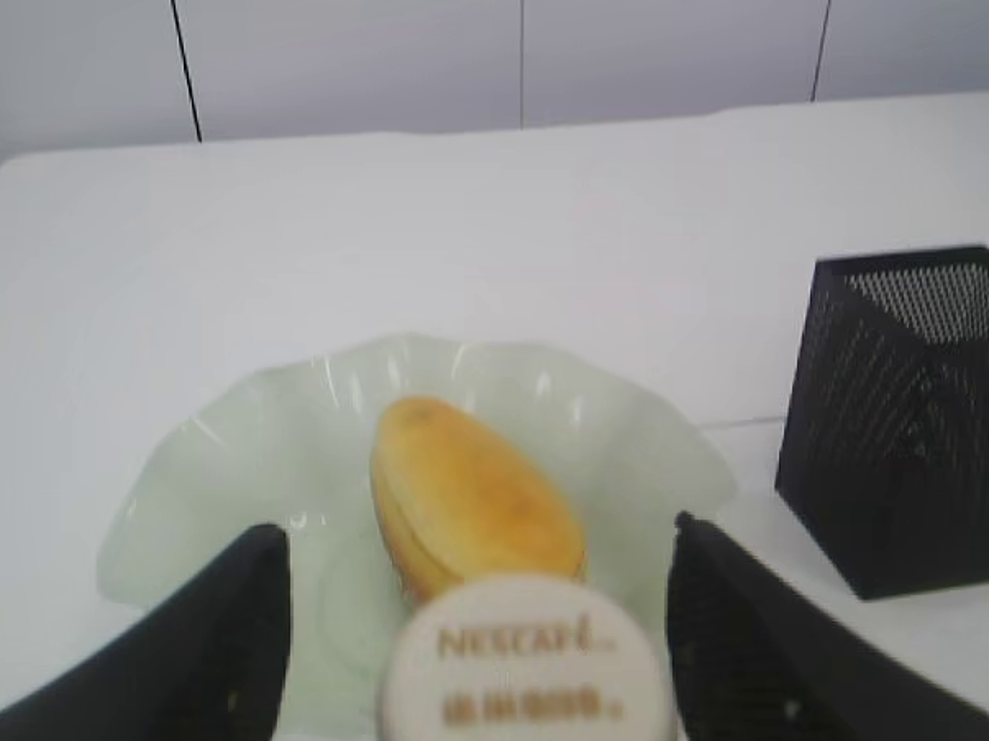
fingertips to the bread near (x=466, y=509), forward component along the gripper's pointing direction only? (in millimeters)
approximately 133 mm
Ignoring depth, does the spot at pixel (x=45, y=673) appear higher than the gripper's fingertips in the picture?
no
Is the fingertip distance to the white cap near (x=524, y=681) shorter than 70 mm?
yes
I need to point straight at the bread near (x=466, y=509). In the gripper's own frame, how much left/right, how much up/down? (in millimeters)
3 mm left, then 68 mm down
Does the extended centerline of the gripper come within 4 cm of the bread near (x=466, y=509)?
no
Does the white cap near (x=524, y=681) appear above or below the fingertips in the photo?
below
